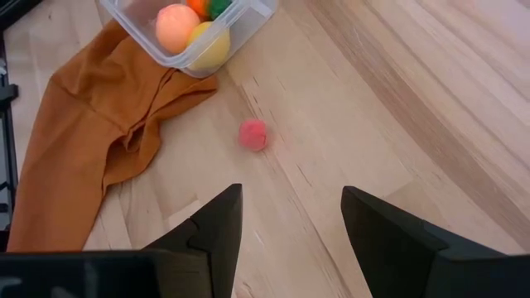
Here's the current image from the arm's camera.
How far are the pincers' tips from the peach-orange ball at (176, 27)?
26.2 centimetres
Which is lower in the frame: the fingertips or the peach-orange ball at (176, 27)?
the fingertips
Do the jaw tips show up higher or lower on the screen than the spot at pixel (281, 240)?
higher
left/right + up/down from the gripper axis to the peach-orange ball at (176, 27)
left by 10.5 centimetres; up by 7.9 centimetres
